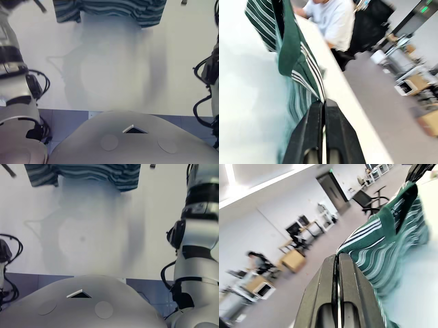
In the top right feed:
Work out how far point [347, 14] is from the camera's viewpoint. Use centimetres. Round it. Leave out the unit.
80

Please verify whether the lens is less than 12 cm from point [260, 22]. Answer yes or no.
No.

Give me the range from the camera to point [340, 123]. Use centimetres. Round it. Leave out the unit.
6

